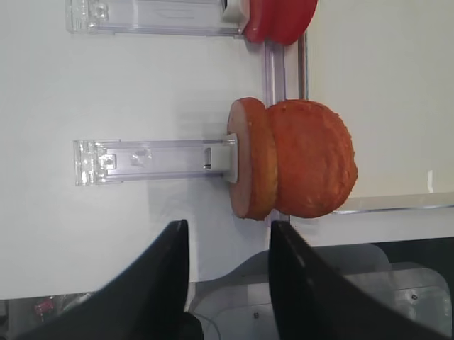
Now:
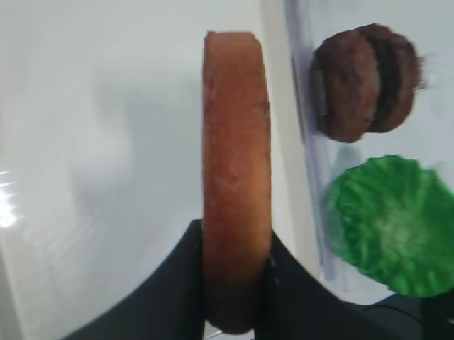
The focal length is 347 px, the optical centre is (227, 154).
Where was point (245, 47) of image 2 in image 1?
moved
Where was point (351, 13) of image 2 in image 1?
out of view
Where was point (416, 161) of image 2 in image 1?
out of view
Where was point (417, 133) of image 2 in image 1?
out of view
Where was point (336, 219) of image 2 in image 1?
out of view
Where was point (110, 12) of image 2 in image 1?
out of view
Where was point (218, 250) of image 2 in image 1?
moved
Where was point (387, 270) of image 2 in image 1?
out of view
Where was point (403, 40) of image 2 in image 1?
out of view
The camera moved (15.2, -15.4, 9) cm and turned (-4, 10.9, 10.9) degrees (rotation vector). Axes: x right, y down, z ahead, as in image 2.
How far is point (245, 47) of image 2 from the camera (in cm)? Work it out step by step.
Same point in image 1: it moved, so can't triangulate
Depth ~ 8.9 cm
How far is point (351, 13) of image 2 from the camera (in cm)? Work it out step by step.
Same point in image 1: out of view, so can't triangulate
Depth ~ 34.5 cm
